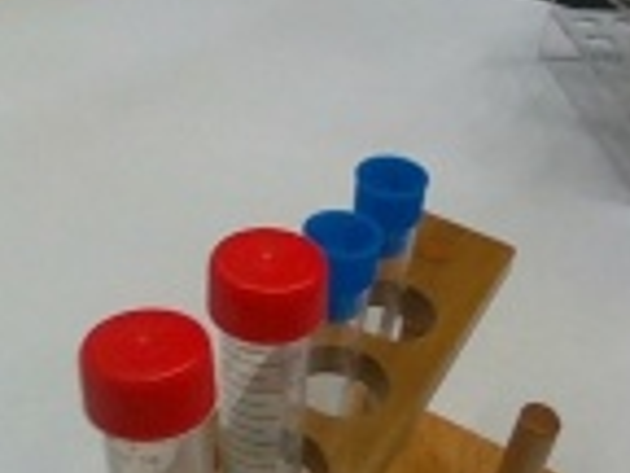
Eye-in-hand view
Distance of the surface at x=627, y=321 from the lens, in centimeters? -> 38.9 centimeters from the camera.
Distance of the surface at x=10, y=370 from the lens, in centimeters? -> 31.7 centimeters from the camera.
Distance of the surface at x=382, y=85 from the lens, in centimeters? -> 52.7 centimeters from the camera.
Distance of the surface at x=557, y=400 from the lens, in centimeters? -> 34.9 centimeters from the camera.
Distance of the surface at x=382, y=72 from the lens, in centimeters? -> 53.7 centimeters from the camera.
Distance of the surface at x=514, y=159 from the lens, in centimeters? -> 47.9 centimeters from the camera.
